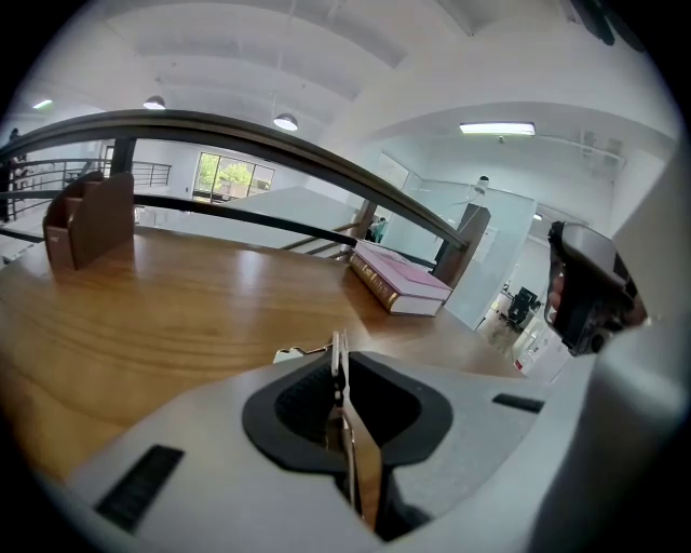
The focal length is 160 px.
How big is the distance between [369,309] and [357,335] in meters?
0.09

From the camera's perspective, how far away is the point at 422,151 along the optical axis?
10.562ft

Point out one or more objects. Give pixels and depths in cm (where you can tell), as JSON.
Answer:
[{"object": "thin flat strip", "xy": [348, 431]}, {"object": "brown holder", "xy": [89, 223]}, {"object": "pink book", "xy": [400, 283], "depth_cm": 28.8}]

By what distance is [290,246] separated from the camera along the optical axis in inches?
74.37

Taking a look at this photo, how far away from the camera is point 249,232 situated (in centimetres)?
161.0

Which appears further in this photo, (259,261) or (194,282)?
(259,261)

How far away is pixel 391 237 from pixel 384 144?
2234mm

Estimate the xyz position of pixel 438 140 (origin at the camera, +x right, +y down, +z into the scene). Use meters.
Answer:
(2.339, -3.337, 3.047)

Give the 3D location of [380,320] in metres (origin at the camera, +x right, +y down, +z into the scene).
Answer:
(0.062, 0.081, 0.277)

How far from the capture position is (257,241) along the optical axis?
66.56 inches

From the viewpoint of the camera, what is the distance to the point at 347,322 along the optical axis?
23.9 cm

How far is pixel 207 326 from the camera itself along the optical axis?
0.445 ft

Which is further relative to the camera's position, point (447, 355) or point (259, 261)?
point (259, 261)

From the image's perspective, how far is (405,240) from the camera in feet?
12.36

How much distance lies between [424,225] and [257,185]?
8188mm

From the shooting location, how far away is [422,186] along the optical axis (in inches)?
139.30

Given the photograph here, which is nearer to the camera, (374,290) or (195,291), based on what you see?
(195,291)

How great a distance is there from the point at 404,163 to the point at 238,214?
4.08 m
